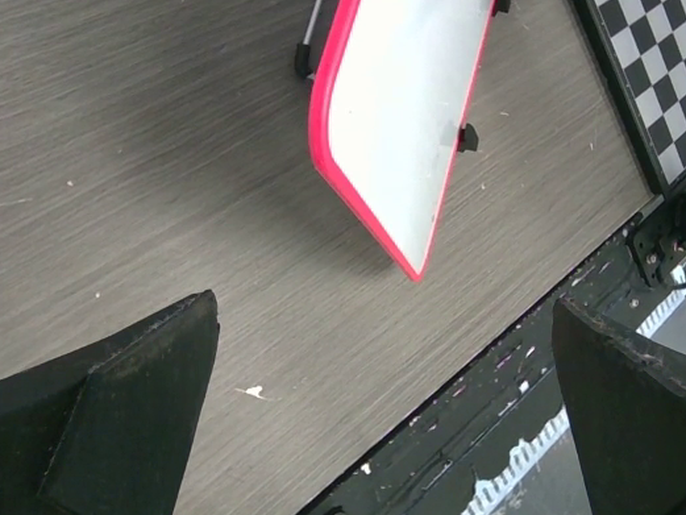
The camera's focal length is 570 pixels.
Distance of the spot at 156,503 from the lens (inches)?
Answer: 4.6
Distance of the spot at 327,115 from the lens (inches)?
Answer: 7.3
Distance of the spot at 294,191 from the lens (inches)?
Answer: 17.3
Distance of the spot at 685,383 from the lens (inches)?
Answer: 3.3
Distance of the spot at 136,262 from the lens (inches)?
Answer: 15.4
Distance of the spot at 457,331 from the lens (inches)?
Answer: 20.0
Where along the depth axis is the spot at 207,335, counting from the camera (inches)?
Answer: 5.7
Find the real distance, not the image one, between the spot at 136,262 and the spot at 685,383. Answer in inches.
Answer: 14.2
